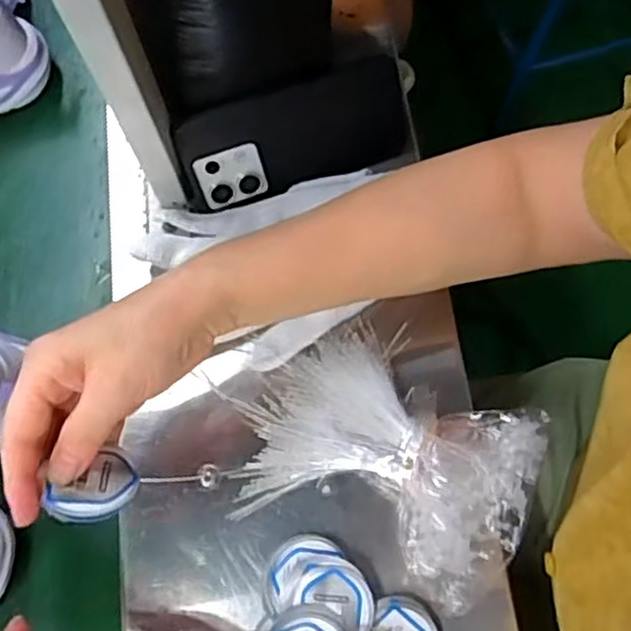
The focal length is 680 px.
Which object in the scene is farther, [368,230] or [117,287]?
[117,287]

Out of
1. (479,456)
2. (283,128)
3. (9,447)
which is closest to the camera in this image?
(9,447)

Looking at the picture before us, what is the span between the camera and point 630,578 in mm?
357

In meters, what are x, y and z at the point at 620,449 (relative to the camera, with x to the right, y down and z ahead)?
(0.155, 0.068, 0.341)

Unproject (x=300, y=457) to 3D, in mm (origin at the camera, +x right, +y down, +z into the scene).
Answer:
(-9, 89, 440)

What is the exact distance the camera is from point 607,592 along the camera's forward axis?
370mm

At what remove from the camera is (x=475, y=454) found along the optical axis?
1.401ft

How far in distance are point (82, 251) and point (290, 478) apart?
238 mm

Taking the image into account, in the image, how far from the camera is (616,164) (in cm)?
30.7

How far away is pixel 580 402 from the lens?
21.89 inches

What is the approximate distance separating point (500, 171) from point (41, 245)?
0.350 meters

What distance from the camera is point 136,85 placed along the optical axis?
1.191ft

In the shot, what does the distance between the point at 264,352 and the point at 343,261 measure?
104 mm

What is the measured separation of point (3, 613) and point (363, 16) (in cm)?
74.0

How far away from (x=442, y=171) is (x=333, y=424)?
17.4 cm

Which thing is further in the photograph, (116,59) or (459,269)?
(459,269)

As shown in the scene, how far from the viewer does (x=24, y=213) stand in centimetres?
53.6

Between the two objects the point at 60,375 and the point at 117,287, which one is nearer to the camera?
the point at 60,375

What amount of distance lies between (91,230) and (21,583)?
0.816ft

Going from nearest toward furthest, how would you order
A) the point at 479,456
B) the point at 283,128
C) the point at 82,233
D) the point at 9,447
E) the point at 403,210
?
the point at 9,447
the point at 403,210
the point at 479,456
the point at 283,128
the point at 82,233

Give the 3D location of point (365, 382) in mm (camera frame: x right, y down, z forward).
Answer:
(33, 43, 442)

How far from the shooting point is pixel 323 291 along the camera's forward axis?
0.382 meters

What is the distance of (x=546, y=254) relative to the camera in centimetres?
39.1
